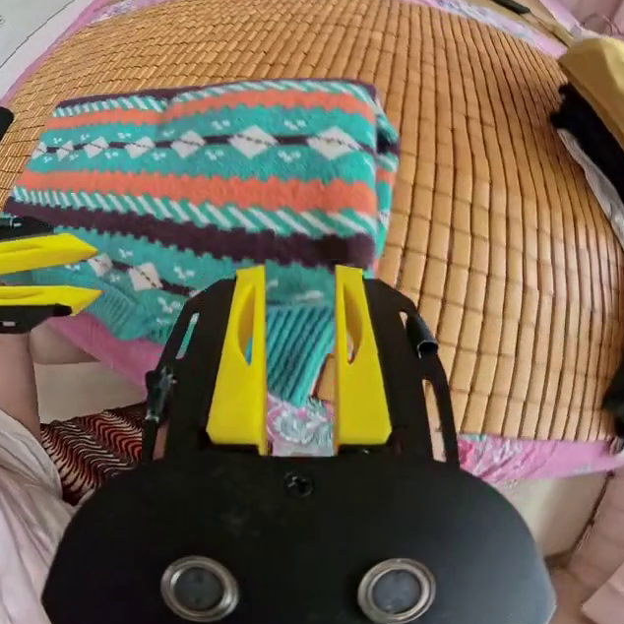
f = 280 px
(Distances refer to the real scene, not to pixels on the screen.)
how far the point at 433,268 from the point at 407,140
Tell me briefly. roughly 17.4 centimeters
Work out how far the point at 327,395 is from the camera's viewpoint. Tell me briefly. The camera is 25.9 centimeters from the point at 327,395.
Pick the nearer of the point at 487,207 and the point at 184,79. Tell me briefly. The point at 487,207 is closest.
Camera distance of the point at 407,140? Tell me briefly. 29.9 centimeters.
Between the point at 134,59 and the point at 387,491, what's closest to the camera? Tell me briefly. The point at 387,491, I think.
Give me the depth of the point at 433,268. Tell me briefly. That's 27.4 centimeters.
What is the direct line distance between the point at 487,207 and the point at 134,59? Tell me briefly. About 75.3 centimeters.
